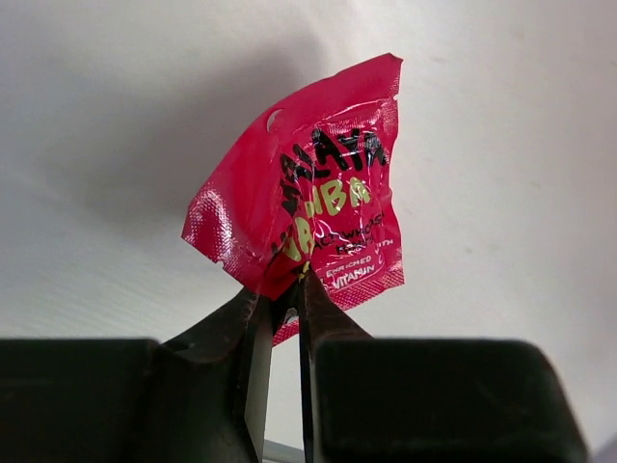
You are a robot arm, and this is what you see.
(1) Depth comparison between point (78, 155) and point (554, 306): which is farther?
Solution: Point (554, 306) is the farther one.
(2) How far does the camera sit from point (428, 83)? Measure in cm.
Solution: Approximately 16.3 cm.
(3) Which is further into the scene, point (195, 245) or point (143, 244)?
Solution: The more distant is point (143, 244).
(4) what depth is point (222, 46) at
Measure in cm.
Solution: 12.9 cm from the camera.
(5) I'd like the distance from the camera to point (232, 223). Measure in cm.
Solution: It's roughly 10.6 cm from the lens.
